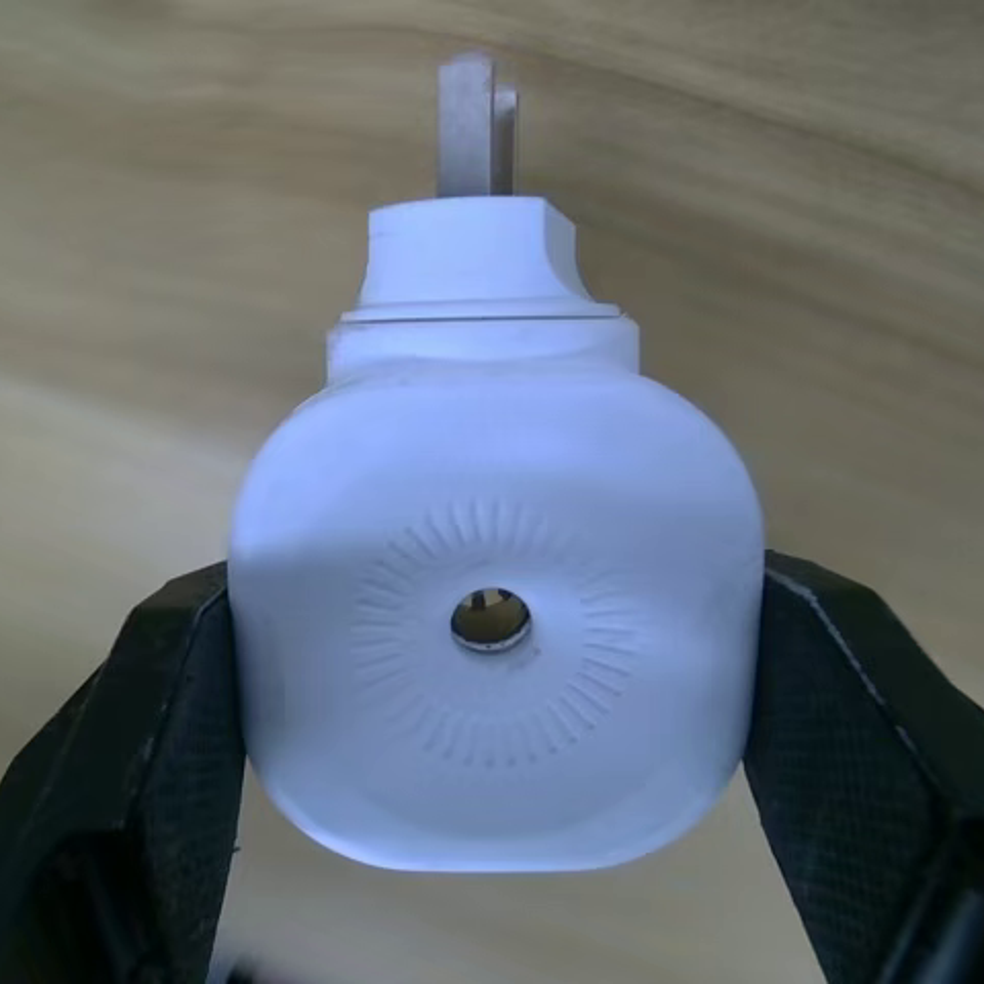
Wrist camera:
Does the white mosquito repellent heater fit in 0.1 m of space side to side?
yes

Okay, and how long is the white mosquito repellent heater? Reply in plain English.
Around 0.07 m, longest side.

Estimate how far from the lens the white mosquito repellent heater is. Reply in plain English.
The white mosquito repellent heater sits about 0.08 m away.

